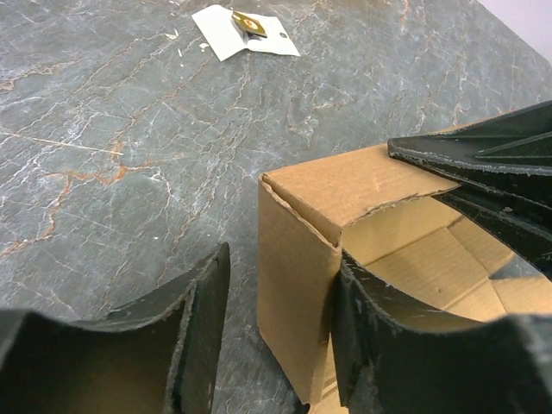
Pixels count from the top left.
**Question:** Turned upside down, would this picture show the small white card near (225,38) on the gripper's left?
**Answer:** no

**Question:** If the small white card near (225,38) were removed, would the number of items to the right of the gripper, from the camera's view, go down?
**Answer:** no

